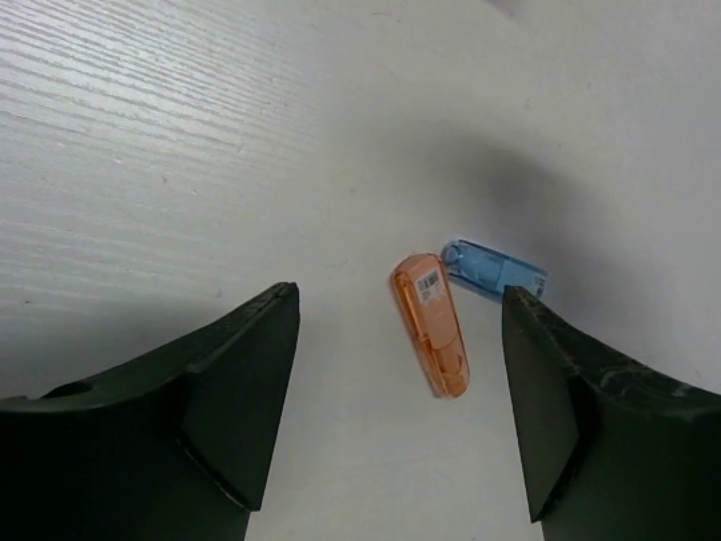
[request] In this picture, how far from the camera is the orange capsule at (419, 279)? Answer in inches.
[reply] about 10.2 inches
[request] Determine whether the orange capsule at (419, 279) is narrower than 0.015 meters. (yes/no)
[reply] no
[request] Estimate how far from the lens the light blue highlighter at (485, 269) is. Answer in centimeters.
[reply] about 29.2 centimeters
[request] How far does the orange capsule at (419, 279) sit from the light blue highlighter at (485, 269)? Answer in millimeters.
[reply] about 49 millimeters
